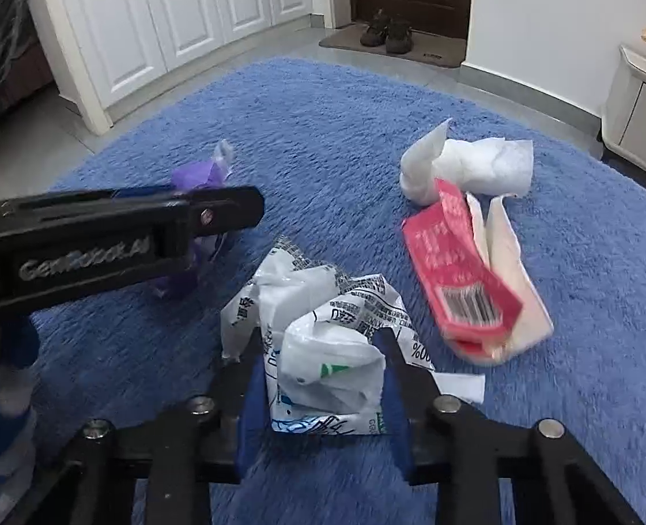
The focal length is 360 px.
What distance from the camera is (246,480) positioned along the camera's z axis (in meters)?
0.100

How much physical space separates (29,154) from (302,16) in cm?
179.5

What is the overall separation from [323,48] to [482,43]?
839 millimetres

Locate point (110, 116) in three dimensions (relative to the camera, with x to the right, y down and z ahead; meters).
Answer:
(-0.948, -0.642, 1.272)

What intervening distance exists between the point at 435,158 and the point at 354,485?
0.134 meters

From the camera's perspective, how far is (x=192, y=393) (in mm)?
120

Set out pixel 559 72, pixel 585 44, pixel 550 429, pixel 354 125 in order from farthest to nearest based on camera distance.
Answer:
pixel 559 72, pixel 585 44, pixel 354 125, pixel 550 429

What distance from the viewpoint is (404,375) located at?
93 mm

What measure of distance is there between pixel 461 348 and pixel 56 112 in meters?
2.477

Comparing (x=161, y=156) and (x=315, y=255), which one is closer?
(x=315, y=255)

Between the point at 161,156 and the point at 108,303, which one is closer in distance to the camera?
the point at 108,303

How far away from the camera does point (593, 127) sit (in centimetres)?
97.8

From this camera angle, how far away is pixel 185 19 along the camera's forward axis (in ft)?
4.180

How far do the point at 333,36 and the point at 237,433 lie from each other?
6.887 feet

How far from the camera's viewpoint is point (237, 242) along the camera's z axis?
163mm

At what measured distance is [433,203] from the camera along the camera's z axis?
0.149 meters

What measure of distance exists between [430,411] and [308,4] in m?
2.363

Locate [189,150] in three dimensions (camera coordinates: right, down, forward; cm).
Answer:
(-9.1, -7.6, 22.1)

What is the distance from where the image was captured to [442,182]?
14.8 cm

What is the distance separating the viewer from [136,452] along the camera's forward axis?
6.5cm

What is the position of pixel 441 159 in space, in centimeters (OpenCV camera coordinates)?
(5.3, -4.6, 14.9)

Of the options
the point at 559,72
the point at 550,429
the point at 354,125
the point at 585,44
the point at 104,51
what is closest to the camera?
the point at 550,429

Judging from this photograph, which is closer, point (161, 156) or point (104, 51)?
point (161, 156)
